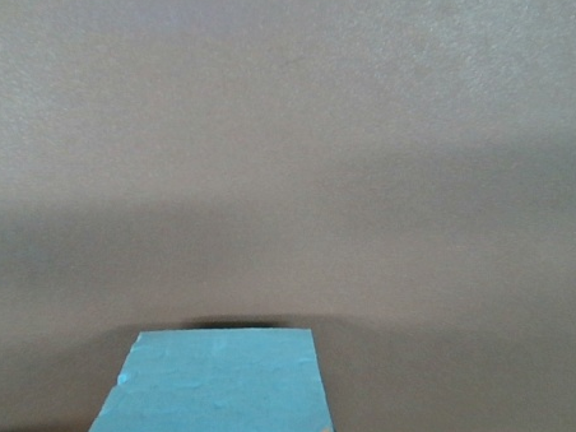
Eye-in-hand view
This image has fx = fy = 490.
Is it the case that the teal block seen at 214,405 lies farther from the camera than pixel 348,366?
No
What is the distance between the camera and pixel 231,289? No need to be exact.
About 181 mm
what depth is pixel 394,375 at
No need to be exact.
About 191 mm
